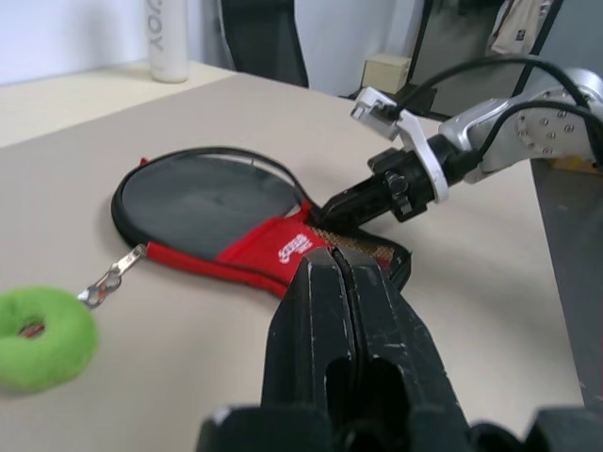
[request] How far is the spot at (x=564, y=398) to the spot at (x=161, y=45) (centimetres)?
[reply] 79.4
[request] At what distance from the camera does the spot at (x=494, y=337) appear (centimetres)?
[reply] 28.0
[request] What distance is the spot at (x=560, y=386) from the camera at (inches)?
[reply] 9.7
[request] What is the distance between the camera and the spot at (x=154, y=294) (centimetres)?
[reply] 27.9
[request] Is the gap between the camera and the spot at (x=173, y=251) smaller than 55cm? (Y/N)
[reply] Y
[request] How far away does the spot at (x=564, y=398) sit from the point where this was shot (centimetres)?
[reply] 24.0
